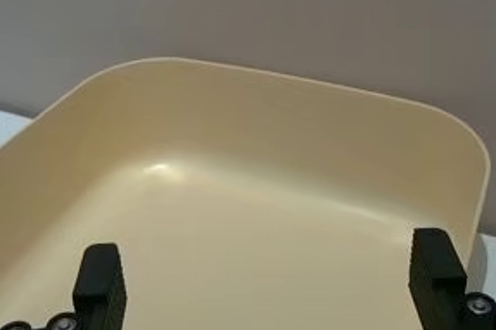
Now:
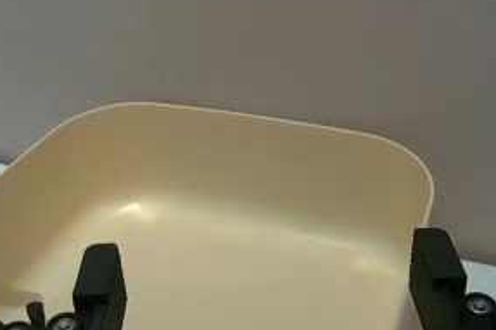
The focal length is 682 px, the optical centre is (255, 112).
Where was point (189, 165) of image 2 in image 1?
[219, 127]
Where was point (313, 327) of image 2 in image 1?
[349, 305]
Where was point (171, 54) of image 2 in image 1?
[206, 8]
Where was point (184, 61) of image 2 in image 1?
[219, 16]
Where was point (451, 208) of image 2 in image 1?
out of view
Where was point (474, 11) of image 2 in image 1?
out of view
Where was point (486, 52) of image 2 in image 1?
out of view
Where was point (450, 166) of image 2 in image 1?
out of view
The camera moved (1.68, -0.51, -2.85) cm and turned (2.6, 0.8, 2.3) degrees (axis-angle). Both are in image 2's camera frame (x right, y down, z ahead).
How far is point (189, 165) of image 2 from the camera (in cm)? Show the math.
Match in image 1: (219, 127)
Lens distortion: small
Corrected for the turn = (219, 127) rotated by (-2.6, -0.8, -2.3) degrees = (211, 160)
Parallax in x = 211 - 189 = 22 px
Pixels from centre = 211 - 255 = -44 px
Depth = (focal length * move right - pixels from centre * move ahead) / parallax = (682 * 1.68 - (-44) * (-2.85)) / 22 = (1145.76 - 125.4) / 22 = 1020.36 / 22 = 46.4 cm
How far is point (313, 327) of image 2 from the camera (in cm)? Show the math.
Match in image 1: (349, 305)
Lens distortion: small
Corrected for the turn = (349, 305) rotated by (-2.6, -0.8, -2.3) degrees = (349, 335)
Parallax in x = 349 - 313 = 36 px
Pixels from centre = 349 - 255 = 94 px
Depth = (focal length * move right - pixels from centre * move ahead) / parallax = (682 * 1.68 - 94 * (-2.85)) / 36 = (1145.76 - (-267.9)) / 36 = 1413.66 / 36 = 39.3 cm
